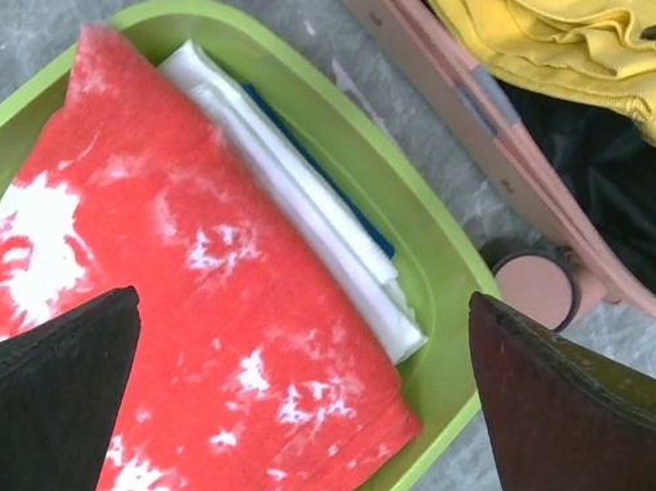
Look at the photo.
left or right of the gripper, the lime-green plastic tray seen at (428, 246)?
Answer:
right
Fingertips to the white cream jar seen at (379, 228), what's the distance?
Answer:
The camera can't see the white cream jar from here.
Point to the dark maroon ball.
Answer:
There isn't a dark maroon ball in this view.
